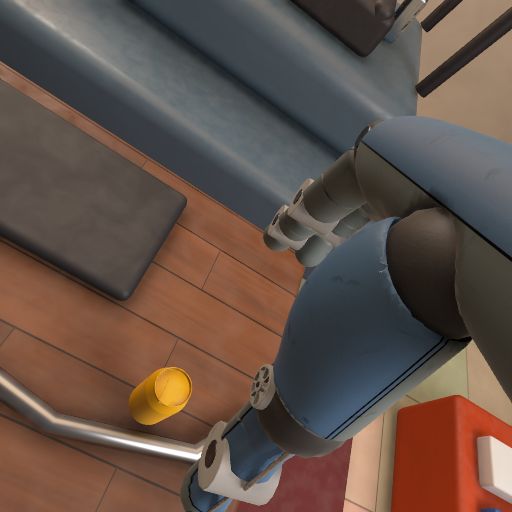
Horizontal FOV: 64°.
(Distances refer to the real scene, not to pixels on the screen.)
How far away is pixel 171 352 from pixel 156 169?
292 millimetres

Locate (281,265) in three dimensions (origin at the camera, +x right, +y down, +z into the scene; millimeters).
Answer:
(42, 16, 678)

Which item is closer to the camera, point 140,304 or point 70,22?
point 140,304

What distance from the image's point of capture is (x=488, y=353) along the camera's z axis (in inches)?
3.56

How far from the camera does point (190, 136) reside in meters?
1.31

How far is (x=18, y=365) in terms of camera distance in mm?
427

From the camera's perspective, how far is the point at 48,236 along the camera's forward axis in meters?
0.48

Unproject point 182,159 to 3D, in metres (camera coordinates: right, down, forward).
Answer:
(-0.246, -0.323, 1.370)

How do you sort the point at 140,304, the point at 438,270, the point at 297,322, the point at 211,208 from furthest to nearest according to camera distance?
the point at 211,208 > the point at 140,304 > the point at 297,322 > the point at 438,270

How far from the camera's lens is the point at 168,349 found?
515mm

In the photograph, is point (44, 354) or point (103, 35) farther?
point (103, 35)

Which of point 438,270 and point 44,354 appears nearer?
point 438,270

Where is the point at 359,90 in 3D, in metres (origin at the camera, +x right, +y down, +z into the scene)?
(0.357, -0.570, 1.409)

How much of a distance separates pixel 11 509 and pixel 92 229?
30.0cm

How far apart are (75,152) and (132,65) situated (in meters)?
0.88

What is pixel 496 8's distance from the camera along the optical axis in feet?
8.45

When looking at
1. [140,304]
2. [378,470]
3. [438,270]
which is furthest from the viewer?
[378,470]

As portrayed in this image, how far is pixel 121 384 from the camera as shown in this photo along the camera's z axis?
46.8cm

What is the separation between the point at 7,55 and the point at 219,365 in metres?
1.28

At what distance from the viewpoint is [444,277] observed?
10.4 centimetres

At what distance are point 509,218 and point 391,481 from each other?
1.75 meters

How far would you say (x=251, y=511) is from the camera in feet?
4.03

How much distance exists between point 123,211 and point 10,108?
0.649 ft
